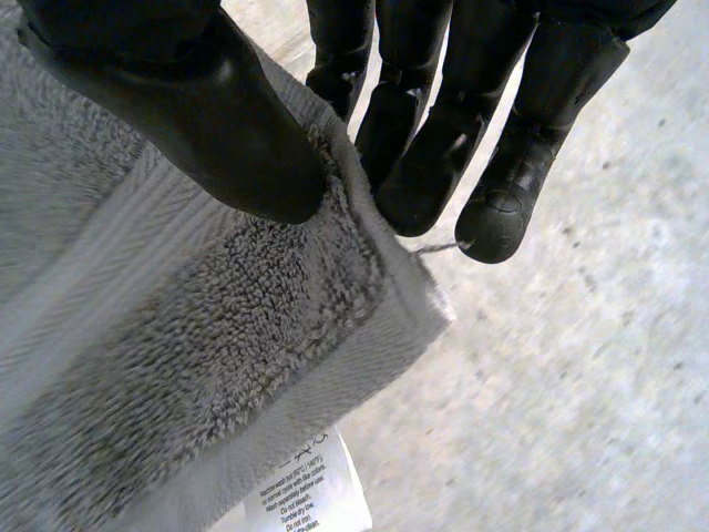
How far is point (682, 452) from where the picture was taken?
568mm

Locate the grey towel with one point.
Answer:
(167, 334)

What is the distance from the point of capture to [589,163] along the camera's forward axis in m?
0.64

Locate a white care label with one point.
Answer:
(308, 492)

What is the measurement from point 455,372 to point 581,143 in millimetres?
389

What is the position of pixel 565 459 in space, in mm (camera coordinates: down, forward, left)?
(258, 566, -281)

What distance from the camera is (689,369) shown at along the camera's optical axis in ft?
1.93

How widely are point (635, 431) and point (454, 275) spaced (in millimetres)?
314

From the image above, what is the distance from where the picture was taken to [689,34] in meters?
0.68

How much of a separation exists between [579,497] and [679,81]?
626mm

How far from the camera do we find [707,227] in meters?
0.62

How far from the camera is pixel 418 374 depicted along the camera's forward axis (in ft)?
1.89

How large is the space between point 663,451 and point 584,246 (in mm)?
287

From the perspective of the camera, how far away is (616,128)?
65.2cm

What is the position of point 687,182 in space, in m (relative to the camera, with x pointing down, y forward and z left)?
(-0.118, 0.635, -0.495)

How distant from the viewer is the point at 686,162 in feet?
2.10
